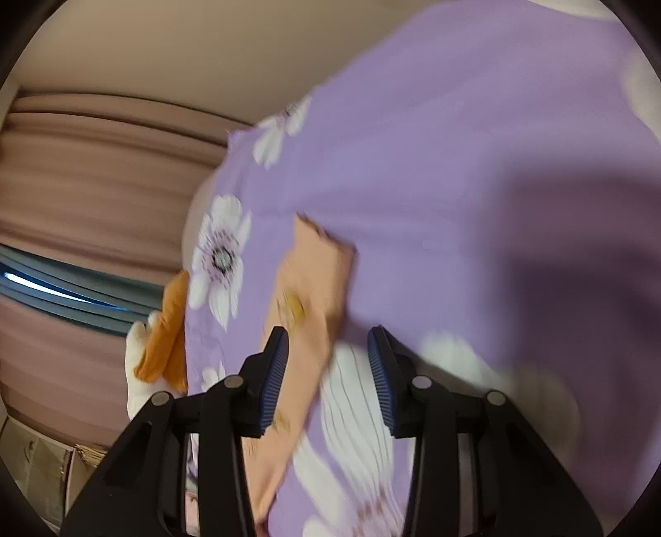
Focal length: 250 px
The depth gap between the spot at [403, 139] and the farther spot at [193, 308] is 349 millimeters.
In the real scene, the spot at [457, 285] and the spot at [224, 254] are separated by 451 millimeters, point to point.
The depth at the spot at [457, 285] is 89 millimeters.
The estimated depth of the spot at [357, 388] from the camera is 118 millimeters.
